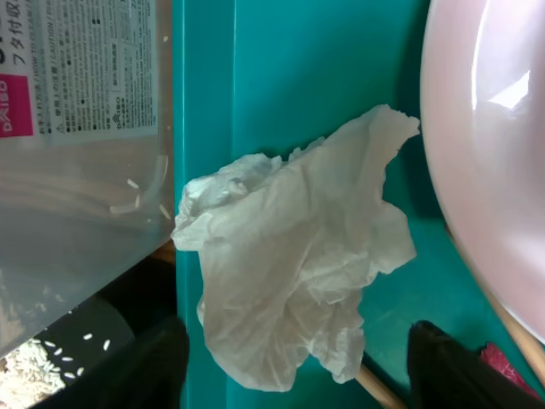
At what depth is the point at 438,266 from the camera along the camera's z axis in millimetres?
126

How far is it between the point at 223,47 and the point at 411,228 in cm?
9.3

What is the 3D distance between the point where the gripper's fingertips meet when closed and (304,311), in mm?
18

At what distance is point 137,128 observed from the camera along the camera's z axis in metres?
0.120

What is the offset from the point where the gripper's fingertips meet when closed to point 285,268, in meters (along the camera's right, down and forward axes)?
(-0.002, -0.015, 0.013)

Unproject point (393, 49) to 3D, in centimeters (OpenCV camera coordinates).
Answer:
(3.9, -5.0, 11.6)

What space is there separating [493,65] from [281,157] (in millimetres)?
71

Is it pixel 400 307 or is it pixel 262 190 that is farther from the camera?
pixel 400 307

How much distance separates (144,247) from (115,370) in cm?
7.6

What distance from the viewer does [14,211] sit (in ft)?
0.265

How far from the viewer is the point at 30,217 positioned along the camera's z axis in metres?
0.085

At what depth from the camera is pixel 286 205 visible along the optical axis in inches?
4.24

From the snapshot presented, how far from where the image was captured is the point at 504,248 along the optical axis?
0.328 feet

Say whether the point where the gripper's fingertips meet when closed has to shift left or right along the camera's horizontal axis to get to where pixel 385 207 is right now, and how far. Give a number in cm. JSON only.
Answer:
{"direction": "right", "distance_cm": 2.7}

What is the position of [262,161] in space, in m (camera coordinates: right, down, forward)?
(-0.003, -0.014, 0.126)

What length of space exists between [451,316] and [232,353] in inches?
3.10

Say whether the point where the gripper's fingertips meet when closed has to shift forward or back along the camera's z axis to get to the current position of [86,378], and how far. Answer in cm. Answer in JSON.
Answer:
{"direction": "back", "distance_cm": 3.1}

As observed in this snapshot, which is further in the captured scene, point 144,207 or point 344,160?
point 144,207

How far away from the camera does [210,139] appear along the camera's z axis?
0.457 feet

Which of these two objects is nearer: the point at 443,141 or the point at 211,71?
the point at 443,141

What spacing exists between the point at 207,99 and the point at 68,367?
0.542ft

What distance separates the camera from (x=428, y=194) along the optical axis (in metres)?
0.122

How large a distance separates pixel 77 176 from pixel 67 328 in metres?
0.133

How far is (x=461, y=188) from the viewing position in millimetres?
99

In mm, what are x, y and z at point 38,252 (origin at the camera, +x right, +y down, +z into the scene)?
(-55, 11, 90)
